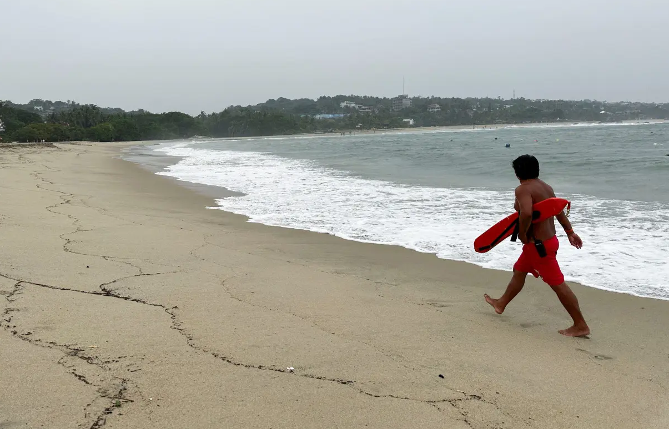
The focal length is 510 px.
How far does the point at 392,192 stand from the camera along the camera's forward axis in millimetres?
12204

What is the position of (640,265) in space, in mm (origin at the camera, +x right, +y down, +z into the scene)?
(3296, 550, 5470)

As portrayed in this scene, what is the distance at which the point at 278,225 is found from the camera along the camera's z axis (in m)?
7.88

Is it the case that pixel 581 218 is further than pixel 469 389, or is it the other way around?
pixel 581 218

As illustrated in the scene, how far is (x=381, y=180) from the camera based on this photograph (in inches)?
619

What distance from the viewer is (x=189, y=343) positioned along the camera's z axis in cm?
298

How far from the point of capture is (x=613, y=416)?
249 cm

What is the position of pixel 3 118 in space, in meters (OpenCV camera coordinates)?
(-48.66, -14.10, 74.74)

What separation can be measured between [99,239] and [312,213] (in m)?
4.02

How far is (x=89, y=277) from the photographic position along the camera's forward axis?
4.15m

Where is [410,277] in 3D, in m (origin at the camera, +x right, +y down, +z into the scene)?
(0.75, 0.63, 5.06)

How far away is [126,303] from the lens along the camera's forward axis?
11.8 feet

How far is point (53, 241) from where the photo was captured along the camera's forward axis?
5290 mm

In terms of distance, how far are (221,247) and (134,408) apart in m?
3.70

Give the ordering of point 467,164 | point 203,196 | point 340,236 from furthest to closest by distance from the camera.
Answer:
1. point 467,164
2. point 203,196
3. point 340,236

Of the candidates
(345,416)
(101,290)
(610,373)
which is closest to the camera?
(345,416)

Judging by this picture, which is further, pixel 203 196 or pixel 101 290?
pixel 203 196

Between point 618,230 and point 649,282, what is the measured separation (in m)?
2.63

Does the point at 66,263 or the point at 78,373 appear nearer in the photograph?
the point at 78,373

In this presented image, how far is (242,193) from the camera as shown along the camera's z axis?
39.9 ft

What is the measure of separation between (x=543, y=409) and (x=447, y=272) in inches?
111

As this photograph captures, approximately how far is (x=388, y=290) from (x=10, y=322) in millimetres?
2861

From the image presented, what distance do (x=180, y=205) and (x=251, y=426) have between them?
803 cm
